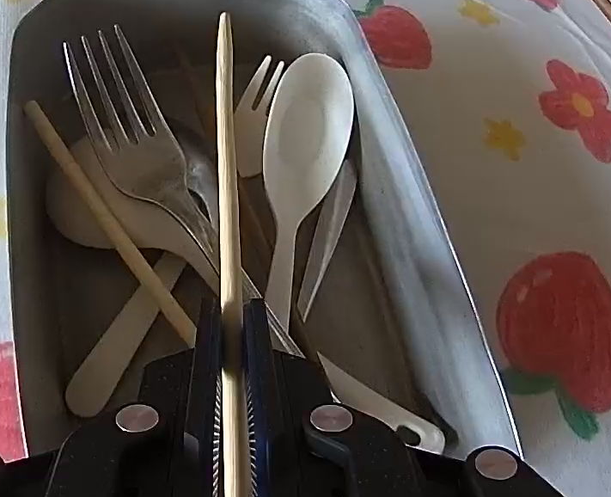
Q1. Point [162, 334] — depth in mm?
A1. 172 millimetres.

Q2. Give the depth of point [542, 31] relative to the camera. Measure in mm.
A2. 294 millimetres.

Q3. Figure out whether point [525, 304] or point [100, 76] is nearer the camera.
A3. Point [100, 76].

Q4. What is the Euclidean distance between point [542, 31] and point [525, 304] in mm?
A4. 188 millimetres.

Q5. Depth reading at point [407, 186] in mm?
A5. 166 millimetres.

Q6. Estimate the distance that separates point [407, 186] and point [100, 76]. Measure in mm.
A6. 107 millimetres.

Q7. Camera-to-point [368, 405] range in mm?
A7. 171 millimetres.

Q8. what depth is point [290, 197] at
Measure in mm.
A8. 187 millimetres.

